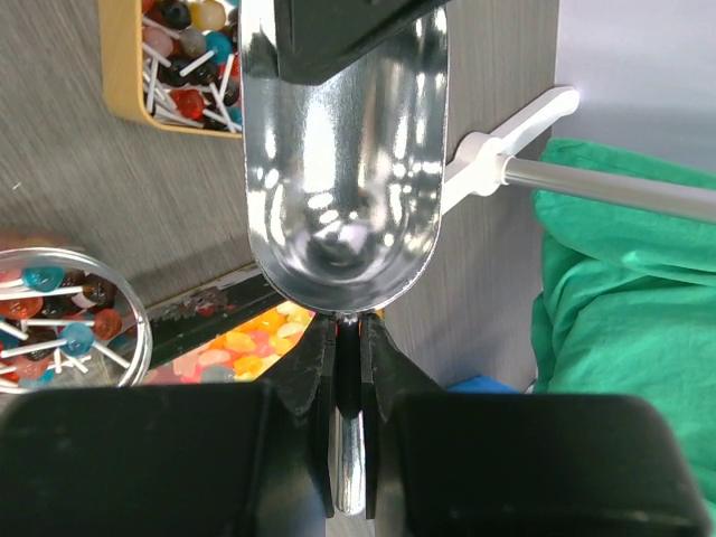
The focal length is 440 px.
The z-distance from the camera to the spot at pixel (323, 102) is 12.6 centimeters.
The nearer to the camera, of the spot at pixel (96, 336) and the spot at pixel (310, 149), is the spot at pixel (310, 149).
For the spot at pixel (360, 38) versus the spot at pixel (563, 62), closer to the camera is the spot at pixel (360, 38).
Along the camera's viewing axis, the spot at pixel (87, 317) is 21.1 centimeters out.
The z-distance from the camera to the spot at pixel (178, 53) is 21.2 centimeters.
